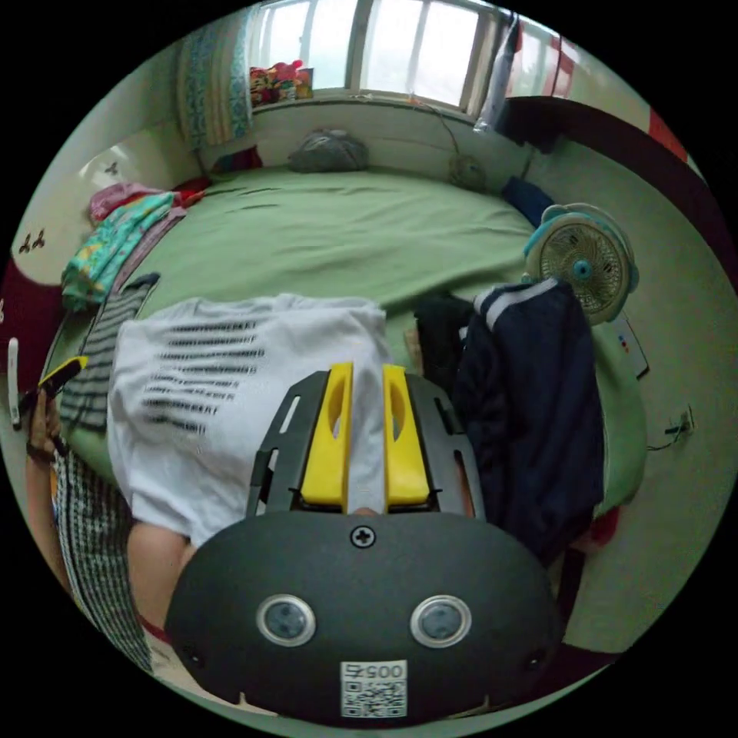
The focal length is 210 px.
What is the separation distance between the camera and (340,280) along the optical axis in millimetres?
401

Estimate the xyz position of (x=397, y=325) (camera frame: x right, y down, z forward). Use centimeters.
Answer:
(4.2, -8.1, 35.4)

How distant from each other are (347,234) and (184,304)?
0.417m

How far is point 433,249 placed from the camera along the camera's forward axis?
0.478m

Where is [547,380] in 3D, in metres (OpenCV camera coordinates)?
(0.175, 0.006, 0.173)

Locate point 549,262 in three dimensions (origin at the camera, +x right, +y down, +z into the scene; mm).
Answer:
(420, -263, 366)

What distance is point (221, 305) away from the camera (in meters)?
0.347

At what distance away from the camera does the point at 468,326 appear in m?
0.208

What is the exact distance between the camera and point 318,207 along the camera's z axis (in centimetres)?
58.0

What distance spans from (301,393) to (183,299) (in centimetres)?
48.8

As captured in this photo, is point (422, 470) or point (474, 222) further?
point (474, 222)

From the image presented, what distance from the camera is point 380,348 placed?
1.014ft

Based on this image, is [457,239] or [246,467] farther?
[457,239]

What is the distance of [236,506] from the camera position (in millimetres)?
217

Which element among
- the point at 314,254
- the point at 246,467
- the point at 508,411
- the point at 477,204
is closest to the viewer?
the point at 508,411

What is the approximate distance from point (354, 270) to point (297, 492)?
1.426 feet

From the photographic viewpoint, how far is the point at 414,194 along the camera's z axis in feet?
2.324

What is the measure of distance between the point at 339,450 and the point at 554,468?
0.204 meters

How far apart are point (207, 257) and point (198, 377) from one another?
1.230 feet

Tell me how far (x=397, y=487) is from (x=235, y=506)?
27.8cm

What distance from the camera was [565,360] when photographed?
19.0 cm

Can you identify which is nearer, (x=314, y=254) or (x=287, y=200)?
(x=314, y=254)

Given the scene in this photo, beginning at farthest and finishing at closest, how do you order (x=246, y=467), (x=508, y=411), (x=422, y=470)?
1. (x=246, y=467)
2. (x=508, y=411)
3. (x=422, y=470)
